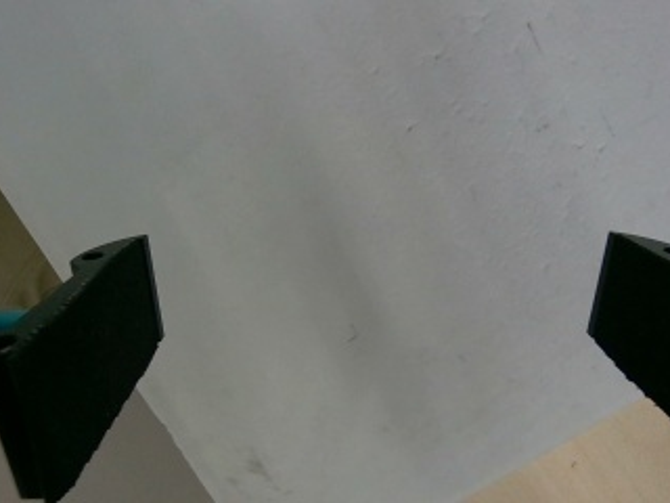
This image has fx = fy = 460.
need distance the spot at pixel x=386, y=300 to the bare mat at pixel x=388, y=158
Report lengths in inches.
2.6
Tell me how far it is between the spot at pixel x=281, y=430 and the spot at pixel x=338, y=126. Report lengths in inches.
5.6
depth from camera for the bare mat at pixel x=388, y=158
Report lengths in inches.
8.0
depth from camera for the spot at pixel x=449, y=86
Report lengths in inches.
8.0
Give the depth of the spot at pixel x=300, y=258 relative to the camera. Report lengths in inches.
8.1
Checking: how far is the spot at pixel x=338, y=126 from my camera right now in inches?
7.9
